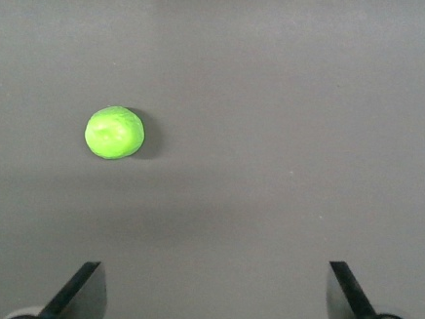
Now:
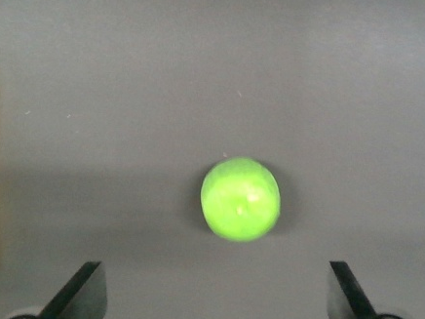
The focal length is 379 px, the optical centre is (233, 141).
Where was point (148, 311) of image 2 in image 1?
[69, 218]
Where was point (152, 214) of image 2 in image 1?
[64, 149]
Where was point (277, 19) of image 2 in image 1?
[134, 10]
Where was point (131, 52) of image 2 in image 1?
[37, 37]
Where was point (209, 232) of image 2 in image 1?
[103, 160]
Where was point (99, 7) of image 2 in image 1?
[13, 7]
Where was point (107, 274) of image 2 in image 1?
[38, 193]
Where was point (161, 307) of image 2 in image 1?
[77, 215]
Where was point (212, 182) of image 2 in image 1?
[90, 121]
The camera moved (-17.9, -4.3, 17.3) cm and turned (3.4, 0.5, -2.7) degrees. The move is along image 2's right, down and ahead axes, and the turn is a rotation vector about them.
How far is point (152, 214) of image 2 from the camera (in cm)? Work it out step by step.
Same point in image 1: (64, 149)
Lens distortion: small
With the camera's turn undone = (64, 149) rotated by (-3.4, -0.5, 2.7) degrees = (59, 164)
Parallax in x = 59 - 152 = -93 px
Pixels from centre = 59 - 233 = -174 px
Depth = (focal length * move right - pixels from centre * move ahead) / parallax = (379 * (-17.9) - (-174) * 17.3) / (-93) = (-6784.1 - (-3010.2)) / (-93) = -3773.9 / (-93) = 40.6 cm
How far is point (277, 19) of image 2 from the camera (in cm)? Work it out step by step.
Same point in image 1: (134, 10)
Lens distortion: small
With the camera's turn undone = (134, 10) rotated by (-3.4, -0.5, 2.7) degrees = (138, 30)
Parallax in x = 138 - 277 = -139 px
Pixels from centre = 138 - 233 = -95 px
Depth = (focal length * move right - pixels from centre * move ahead) / parallax = (379 * (-17.9) - (-95) * 17.3) / (-139) = (-6784.1 - (-1643.5)) / (-139) = -5140.6 / (-139) = 37.0 cm
